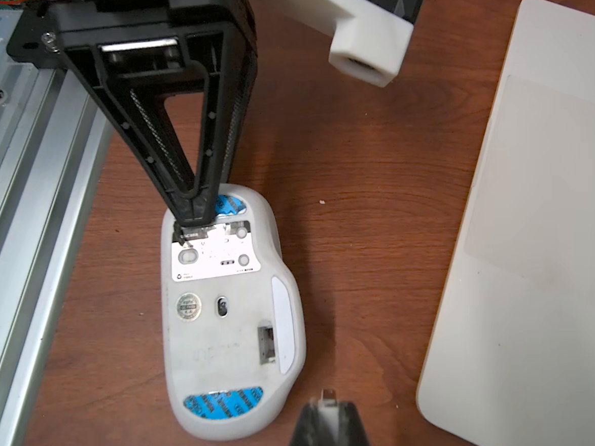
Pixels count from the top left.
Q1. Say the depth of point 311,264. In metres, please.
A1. The camera is 0.20 metres from point 311,264.

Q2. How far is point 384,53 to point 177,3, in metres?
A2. Around 0.08 metres, point to point.

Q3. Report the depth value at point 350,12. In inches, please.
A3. About 5 inches.

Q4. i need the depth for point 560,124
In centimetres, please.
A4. Estimated at 22 centimetres.

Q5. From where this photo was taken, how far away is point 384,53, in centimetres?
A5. The camera is 14 centimetres from point 384,53.

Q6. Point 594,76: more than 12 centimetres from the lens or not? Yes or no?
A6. yes

